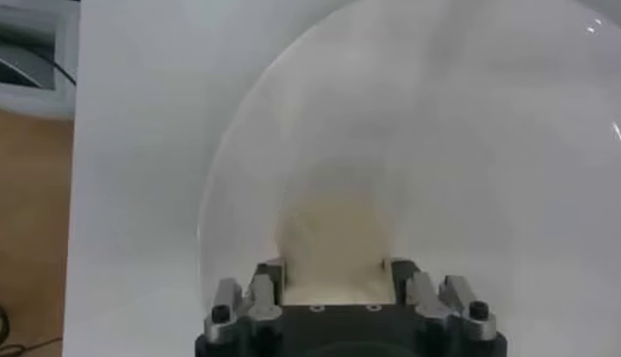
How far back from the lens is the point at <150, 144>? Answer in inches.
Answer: The point at <150, 144> lies at roughly 9.4 inches from the camera.
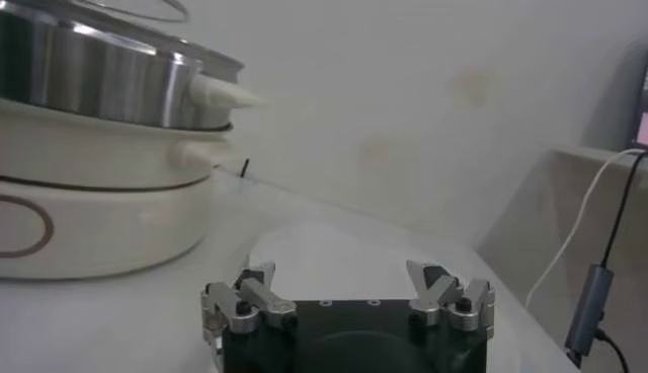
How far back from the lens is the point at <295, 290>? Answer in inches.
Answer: The point at <295, 290> lies at roughly 14.2 inches from the camera.
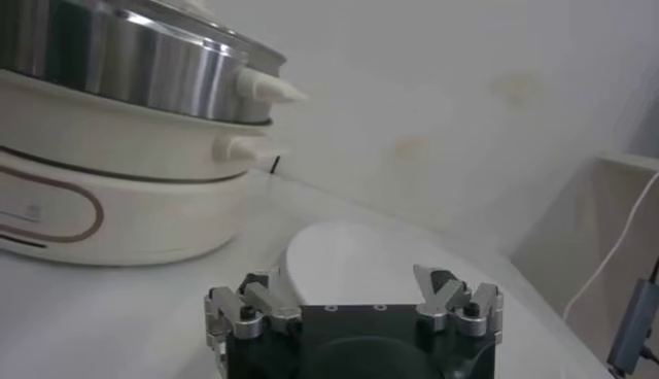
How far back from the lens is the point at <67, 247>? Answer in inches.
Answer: The point at <67, 247> lies at roughly 10.4 inches from the camera.
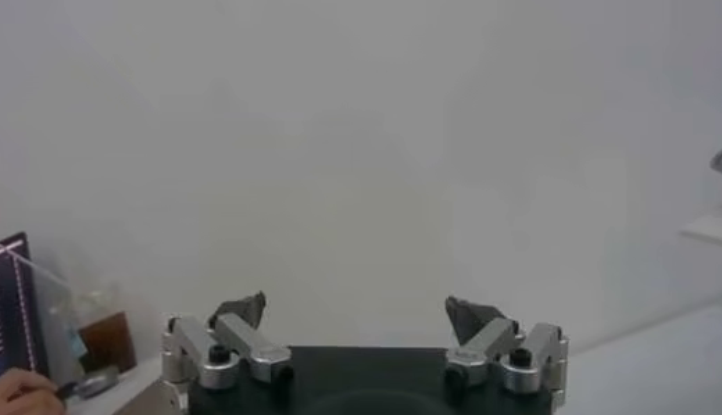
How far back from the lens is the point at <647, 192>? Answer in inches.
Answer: The point at <647, 192> lies at roughly 24.1 inches from the camera.
